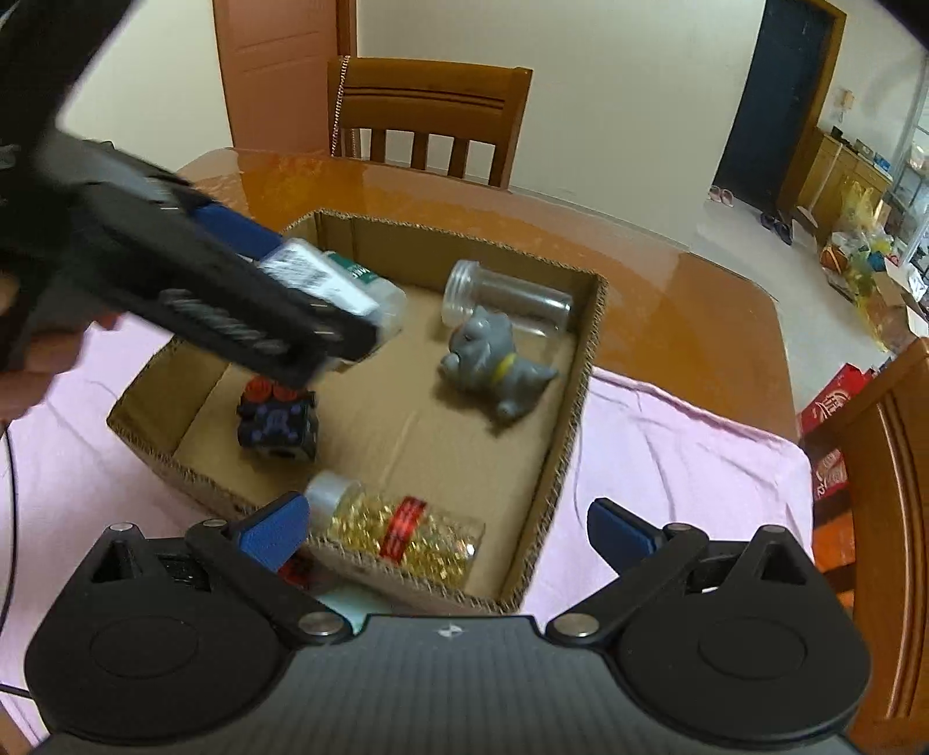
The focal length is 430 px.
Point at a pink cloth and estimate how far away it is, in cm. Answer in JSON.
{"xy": [669, 460], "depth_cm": 28.3}
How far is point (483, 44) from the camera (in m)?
1.427
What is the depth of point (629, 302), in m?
0.393
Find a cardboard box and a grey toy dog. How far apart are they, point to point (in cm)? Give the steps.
Cardboard box: at (398, 431), depth ≈ 27.7 cm
Grey toy dog: at (482, 360), depth ≈ 26.0 cm
Offset across the image ≈ 6.9 cm
Depth offset = 27.7 - 26.0 = 1.7 cm
Straight-line distance = √(offset across the image² + depth offset²) = √(6.9² + 1.7²) = 7.1 cm
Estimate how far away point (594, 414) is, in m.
0.307
